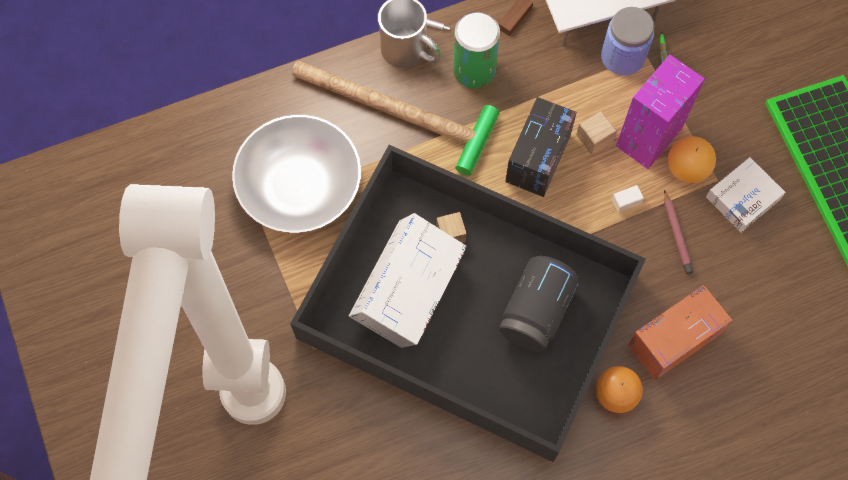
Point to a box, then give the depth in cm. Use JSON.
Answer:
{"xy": [745, 194], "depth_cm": 170.0}

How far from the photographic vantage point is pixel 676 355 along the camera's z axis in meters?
1.576

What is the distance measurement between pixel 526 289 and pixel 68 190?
70.1cm

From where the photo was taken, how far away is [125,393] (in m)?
1.067

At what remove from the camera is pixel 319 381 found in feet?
5.364

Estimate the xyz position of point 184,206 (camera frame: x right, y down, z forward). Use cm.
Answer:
(-21.7, -3.0, 105.4)

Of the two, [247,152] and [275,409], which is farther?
[247,152]

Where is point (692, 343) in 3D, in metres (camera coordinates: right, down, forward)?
(0.365, 0.141, 1.582)

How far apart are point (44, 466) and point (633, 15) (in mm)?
1505

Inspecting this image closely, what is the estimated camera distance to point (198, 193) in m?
1.064

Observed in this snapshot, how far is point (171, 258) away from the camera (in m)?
1.063

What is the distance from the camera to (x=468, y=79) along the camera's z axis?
1768mm

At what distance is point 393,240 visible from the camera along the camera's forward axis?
163.9 cm

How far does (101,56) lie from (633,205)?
4.968 ft

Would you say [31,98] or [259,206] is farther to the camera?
[31,98]

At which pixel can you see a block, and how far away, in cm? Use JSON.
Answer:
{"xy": [627, 198], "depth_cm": 170.4}

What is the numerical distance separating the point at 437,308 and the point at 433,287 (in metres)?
0.064

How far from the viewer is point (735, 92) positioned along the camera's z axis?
5.882ft
